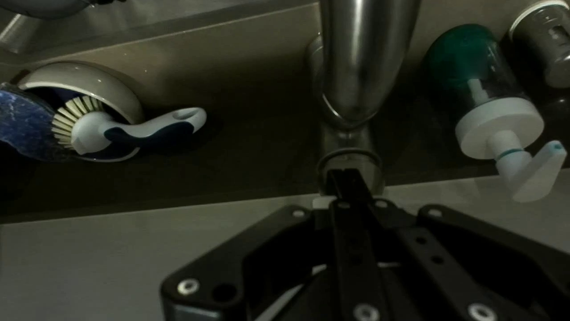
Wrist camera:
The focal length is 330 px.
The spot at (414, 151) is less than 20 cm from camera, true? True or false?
False
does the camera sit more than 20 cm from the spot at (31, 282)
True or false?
True
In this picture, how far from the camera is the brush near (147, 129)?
About 34.8 cm
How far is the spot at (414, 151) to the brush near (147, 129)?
About 28.5 cm
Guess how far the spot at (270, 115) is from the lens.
About 40.5 cm
